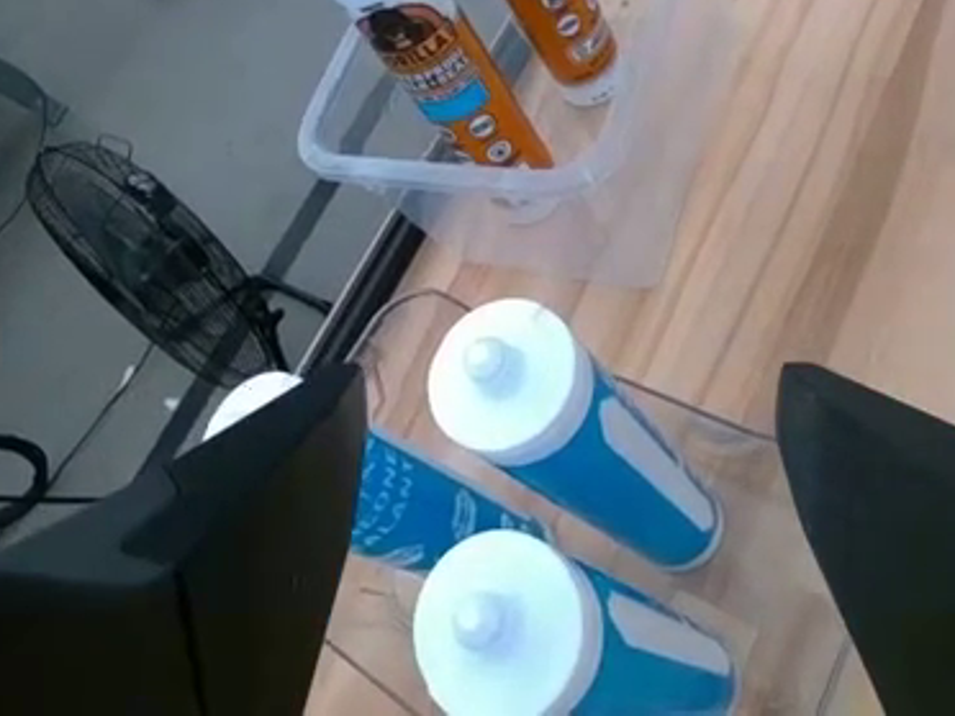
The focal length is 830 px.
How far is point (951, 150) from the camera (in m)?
0.45
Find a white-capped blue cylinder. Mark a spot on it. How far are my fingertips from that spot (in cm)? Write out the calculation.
Where the fingertips would meet: at (579, 407), depth ≈ 11.0 cm
White-capped blue cylinder: at (527, 399), depth ≈ 23.4 cm
Ahead = object depth − fingertip depth = 23.4 − 11.0 = 12.4 cm
Right of the fingertips ≈ -0.3 cm
Down from the fingertips ≈ 1.9 cm
Distance = √(ahead² + right² + down²) = √(12.4² + (-0.3)² + 1.9²) = 12.5 cm
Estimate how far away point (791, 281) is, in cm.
45.3
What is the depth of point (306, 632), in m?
0.08
